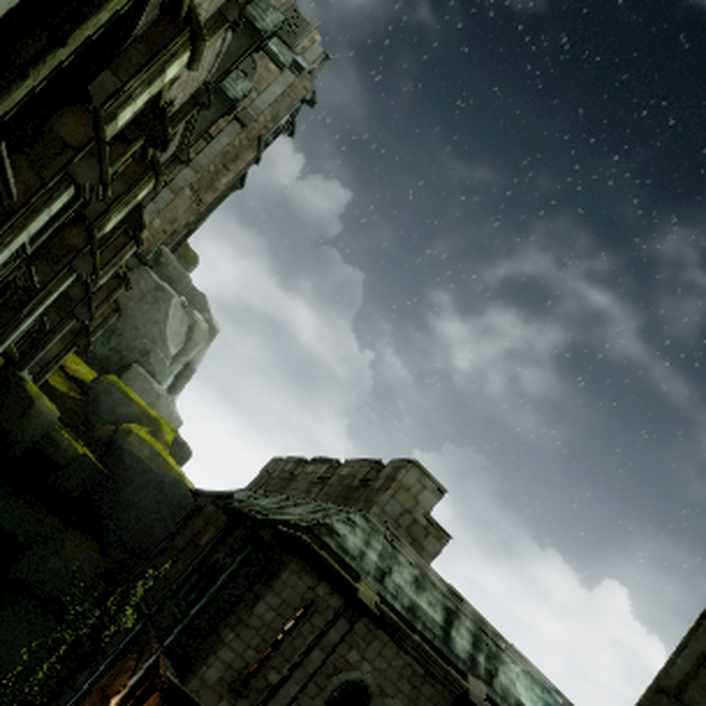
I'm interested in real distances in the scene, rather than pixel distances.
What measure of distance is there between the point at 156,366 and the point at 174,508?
10.9m

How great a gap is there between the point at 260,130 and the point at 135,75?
1256 inches

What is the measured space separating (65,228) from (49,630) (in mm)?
14852

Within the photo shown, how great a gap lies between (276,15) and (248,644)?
2700 centimetres

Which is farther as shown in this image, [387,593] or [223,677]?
[387,593]

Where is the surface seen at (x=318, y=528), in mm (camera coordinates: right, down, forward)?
(-853, 4126, 16735)

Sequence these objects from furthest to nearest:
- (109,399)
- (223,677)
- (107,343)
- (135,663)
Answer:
(107,343) → (109,399) → (135,663) → (223,677)

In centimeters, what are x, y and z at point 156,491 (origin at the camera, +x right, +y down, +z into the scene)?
(-780, 552, 2799)

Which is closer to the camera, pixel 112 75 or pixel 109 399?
pixel 112 75

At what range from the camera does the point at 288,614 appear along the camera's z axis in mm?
16166

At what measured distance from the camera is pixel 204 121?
3744cm

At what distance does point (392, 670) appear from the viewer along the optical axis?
16747mm

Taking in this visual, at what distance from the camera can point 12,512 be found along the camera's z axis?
83.4 feet

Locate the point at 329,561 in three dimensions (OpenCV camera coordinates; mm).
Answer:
(-573, 4808, 16440)

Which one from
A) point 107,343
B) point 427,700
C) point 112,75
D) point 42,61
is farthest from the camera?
point 107,343

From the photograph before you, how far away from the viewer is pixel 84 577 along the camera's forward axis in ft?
83.1

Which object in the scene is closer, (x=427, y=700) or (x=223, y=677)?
(x=223, y=677)

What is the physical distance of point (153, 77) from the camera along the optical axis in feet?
40.9

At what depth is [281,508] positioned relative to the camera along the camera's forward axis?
22107mm

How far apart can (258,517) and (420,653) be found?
510 cm

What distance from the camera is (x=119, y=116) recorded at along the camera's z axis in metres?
12.2

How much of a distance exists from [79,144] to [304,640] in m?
11.2

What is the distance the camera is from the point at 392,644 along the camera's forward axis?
16819 mm
